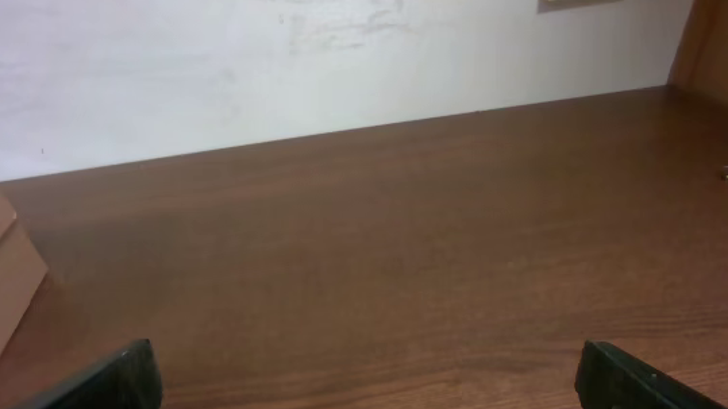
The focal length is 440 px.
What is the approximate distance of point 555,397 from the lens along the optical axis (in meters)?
0.259

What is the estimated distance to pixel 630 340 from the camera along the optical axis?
286 millimetres

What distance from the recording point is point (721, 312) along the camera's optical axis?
0.297 meters

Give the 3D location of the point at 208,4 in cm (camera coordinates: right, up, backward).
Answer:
(-18.4, 23.7, -51.8)

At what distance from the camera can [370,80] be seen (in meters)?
0.593

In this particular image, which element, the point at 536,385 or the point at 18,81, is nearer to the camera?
the point at 536,385

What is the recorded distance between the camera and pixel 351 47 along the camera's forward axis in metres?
0.566

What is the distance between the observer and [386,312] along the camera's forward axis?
1.080 ft

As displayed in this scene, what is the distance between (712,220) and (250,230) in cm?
42.8

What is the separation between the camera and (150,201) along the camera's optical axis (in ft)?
1.667

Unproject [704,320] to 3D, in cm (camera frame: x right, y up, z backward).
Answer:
(23.3, -7.9, -29.3)

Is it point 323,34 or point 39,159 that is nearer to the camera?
point 323,34

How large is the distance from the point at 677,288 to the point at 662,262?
3.0cm

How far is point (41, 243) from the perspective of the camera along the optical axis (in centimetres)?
45.7

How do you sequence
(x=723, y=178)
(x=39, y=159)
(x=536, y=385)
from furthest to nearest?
(x=39, y=159)
(x=723, y=178)
(x=536, y=385)

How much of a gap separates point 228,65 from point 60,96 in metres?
0.215

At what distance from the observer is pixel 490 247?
38.1 cm

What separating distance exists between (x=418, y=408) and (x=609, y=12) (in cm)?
58.4

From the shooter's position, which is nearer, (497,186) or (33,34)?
(497,186)

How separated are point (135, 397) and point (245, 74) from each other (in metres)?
0.534

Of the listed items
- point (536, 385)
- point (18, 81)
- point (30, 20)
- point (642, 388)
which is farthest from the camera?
point (18, 81)

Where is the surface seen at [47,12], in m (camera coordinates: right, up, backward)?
(-0.361, 0.220, -0.501)

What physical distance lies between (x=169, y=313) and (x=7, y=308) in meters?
0.130
